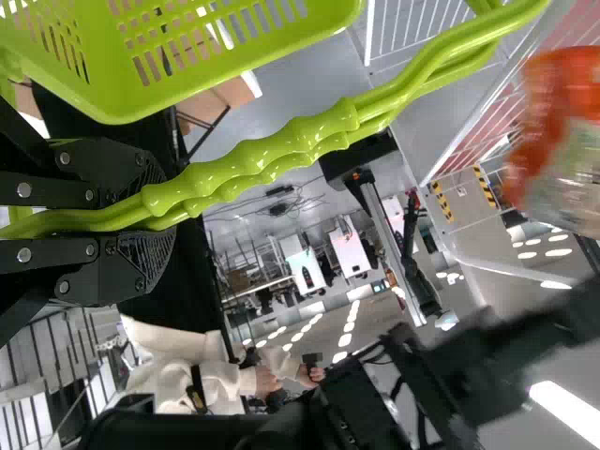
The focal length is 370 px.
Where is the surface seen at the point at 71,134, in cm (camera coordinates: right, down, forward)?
(-66.6, -25.5, 106.9)

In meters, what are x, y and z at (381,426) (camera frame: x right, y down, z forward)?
(0.068, 0.171, 0.304)

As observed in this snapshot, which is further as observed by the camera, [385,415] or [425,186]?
[425,186]

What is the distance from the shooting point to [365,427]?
1.011 ft

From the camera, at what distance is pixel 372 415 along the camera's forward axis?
1.006 ft

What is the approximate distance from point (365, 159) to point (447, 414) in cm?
236.9

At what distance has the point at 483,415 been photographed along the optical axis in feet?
0.809

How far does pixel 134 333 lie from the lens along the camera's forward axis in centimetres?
116.3

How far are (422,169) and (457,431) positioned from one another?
493mm

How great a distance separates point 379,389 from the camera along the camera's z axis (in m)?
0.308

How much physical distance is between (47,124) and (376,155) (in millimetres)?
1919

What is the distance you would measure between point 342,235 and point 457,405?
5.849 m

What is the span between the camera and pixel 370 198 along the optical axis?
2725 mm

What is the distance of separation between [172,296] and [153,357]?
196 millimetres

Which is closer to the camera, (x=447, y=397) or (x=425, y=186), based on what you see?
(x=447, y=397)

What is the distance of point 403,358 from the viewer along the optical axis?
283mm

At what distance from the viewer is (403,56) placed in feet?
2.364

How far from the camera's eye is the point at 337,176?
2.615 metres

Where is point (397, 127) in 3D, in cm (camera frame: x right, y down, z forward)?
(19.5, -18.7, 72.7)

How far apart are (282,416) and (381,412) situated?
97 millimetres
